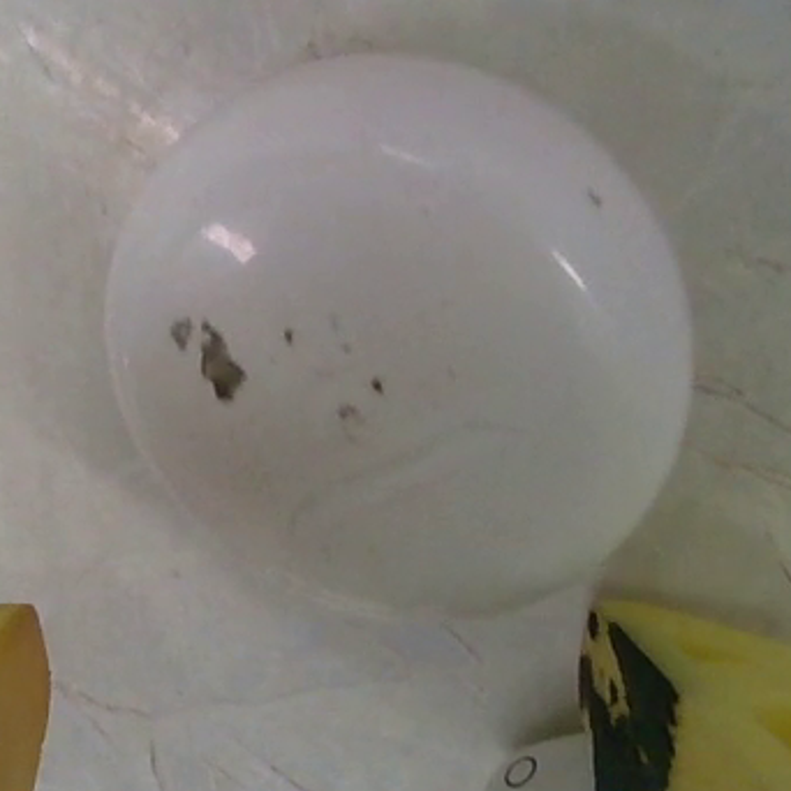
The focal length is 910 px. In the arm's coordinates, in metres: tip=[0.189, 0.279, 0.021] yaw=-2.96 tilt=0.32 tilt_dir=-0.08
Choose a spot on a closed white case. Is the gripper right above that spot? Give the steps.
Closed white case: pixel (401, 334)
Where the gripper would land: (344, 577)
Offset right in the picture ≈ 0.011 m
Offset up in the picture ≈ 0.041 m
Picture right, in the arm's axes = (cos(yaw), sin(yaw)) = (cos(-2.96), sin(-2.96)) = (-0.984, -0.181)
Picture up, in the arm's axes = (-sin(yaw), cos(yaw)) = (0.181, -0.984)
Move = offset right · picture right + offset up · picture up = 0.011 · (-0.984, -0.181) + 0.041 · (0.181, -0.984) = (-0.003, -0.042) m
New position = tip + move = (0.189, 0.279) + (-0.003, -0.042) = (0.186, 0.237) m
Distance to move = √((-0.003)² + (-0.042)²) = 0.042 m
Lined up (within 0.02 m)? 0.042 ≥ 0.02, so no
